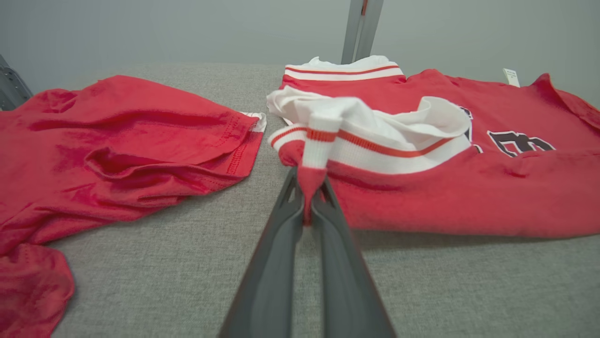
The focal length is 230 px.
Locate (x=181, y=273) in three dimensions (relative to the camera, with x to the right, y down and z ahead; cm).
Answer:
(-7.0, 6.6, 13.4)

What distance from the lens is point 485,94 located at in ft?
0.965

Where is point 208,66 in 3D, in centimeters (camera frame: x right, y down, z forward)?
(-13.8, -14.7, 34.7)

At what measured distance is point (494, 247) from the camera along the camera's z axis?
5.93 inches

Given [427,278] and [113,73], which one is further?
[113,73]

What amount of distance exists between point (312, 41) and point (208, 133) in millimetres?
540

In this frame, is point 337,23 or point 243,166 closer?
point 243,166

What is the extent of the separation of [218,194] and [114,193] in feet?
0.206

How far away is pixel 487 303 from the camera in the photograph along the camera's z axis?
129 millimetres

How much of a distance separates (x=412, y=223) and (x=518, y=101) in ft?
0.943

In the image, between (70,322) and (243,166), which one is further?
(243,166)

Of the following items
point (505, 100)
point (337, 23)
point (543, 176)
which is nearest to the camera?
point (543, 176)

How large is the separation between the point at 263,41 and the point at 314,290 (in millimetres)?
649

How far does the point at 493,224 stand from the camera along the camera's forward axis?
14.4cm

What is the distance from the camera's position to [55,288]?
11.3cm

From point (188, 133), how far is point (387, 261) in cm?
18.0

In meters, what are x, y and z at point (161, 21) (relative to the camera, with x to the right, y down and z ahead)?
(-0.358, -0.368, 0.581)

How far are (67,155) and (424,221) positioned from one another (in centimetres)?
24.8

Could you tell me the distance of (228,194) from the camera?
0.170 metres

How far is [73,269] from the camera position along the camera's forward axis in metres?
0.131

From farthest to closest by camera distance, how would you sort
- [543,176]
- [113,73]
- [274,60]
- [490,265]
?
[274,60]
[113,73]
[543,176]
[490,265]

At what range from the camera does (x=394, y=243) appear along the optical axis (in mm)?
150

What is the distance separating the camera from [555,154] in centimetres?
19.1
